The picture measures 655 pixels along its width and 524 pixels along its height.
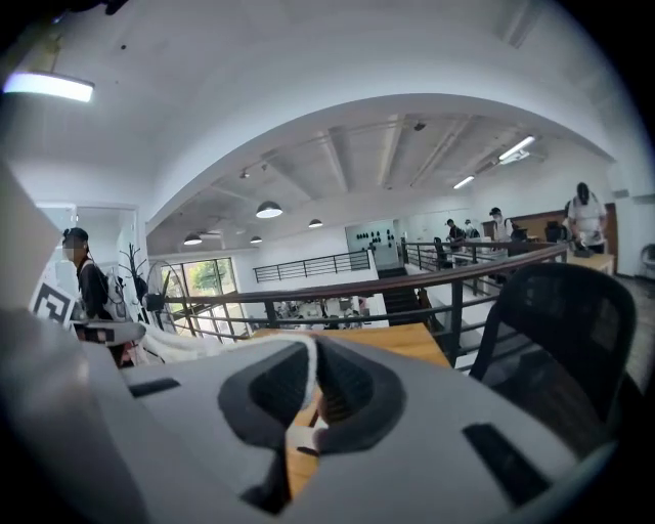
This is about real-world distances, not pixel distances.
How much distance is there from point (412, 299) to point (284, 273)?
18.930ft

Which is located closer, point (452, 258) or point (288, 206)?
point (452, 258)

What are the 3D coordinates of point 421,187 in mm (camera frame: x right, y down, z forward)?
(4368, -3181, 5538)

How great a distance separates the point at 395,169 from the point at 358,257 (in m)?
3.79

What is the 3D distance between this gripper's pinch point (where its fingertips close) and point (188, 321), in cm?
217.3

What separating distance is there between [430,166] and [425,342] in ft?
18.00

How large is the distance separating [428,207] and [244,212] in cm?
764.7

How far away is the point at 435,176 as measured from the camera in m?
4.60

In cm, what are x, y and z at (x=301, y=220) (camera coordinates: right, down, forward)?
(-78.7, -191.5, 693.1)

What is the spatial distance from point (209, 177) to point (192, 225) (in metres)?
4.78

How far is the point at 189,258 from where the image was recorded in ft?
15.72

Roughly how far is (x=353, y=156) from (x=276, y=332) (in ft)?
14.92

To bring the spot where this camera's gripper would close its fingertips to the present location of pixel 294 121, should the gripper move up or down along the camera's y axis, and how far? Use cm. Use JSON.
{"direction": "up", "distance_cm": 101.3}

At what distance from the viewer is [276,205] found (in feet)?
9.17

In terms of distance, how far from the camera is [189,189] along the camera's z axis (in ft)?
4.21

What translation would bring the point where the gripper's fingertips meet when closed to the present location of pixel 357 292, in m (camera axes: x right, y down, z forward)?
(0.236, 0.122, 0.778)

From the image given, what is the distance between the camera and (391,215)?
6.01 metres

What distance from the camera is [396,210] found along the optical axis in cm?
592.9

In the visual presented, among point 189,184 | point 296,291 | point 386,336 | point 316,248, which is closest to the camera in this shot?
point 386,336

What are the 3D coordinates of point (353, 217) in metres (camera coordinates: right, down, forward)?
(1.501, -1.931, 6.427)

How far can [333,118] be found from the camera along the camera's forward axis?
84.7 centimetres

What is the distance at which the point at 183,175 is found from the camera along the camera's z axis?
46.77 inches

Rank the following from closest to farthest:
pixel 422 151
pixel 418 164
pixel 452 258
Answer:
pixel 452 258 → pixel 422 151 → pixel 418 164

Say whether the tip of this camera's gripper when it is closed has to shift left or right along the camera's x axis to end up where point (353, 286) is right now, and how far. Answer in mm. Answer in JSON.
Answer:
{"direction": "right", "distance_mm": 216}

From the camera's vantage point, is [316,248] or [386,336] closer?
[386,336]

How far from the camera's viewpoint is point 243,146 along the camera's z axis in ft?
3.17

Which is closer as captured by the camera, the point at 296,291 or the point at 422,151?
the point at 296,291
